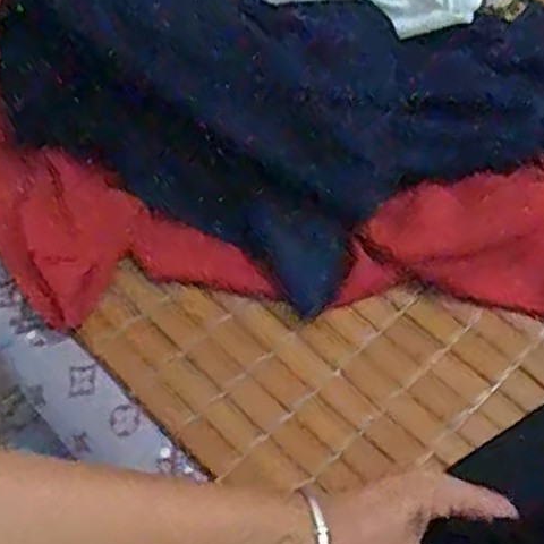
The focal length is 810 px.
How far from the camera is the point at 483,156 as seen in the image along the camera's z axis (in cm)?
59.4

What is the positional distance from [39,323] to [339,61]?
284 millimetres

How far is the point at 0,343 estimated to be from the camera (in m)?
0.566

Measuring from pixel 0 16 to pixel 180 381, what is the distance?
0.956 feet

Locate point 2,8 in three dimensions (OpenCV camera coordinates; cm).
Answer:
(-19.0, -18.5, 59.7)

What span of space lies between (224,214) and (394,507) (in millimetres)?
265

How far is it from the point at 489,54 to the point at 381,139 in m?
0.104

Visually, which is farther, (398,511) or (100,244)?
(100,244)

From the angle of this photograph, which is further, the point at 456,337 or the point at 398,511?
the point at 456,337

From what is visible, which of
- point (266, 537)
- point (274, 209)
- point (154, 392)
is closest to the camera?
point (266, 537)

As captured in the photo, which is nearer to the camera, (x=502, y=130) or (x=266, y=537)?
(x=266, y=537)

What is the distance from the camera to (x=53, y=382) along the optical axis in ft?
1.809

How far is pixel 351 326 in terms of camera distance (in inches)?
22.03

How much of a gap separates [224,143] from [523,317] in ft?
0.802

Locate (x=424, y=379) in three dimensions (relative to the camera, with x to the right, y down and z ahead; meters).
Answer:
(0.102, 0.072, 0.535)

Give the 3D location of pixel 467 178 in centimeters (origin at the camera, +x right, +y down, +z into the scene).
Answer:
(14.3, -6.8, 59.4)

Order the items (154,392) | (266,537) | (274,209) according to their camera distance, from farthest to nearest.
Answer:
(274,209) > (154,392) > (266,537)

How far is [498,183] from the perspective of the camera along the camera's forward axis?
59.0 centimetres

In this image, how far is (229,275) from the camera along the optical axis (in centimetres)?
57.5

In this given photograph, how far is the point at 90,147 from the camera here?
0.579m

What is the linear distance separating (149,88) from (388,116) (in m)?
0.174

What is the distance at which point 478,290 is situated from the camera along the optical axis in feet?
1.843

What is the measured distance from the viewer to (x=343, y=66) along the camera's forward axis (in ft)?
1.971
